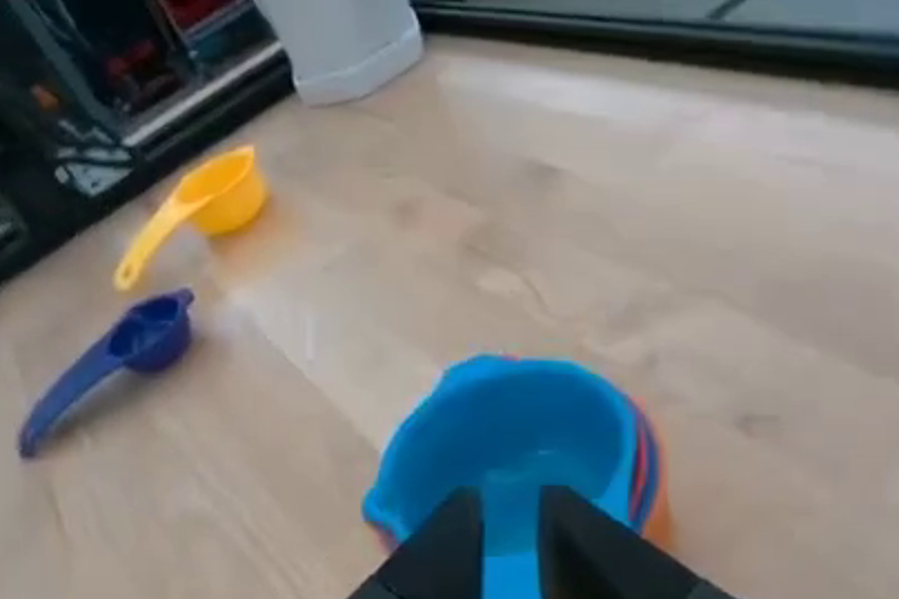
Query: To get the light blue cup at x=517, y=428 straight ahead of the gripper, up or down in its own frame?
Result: Down.
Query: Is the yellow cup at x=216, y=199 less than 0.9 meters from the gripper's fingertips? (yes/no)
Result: Yes.
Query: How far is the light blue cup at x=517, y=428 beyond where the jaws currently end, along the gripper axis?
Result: 0.106 meters.
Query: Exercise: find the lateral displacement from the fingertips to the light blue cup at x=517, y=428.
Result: 0.014 meters right.
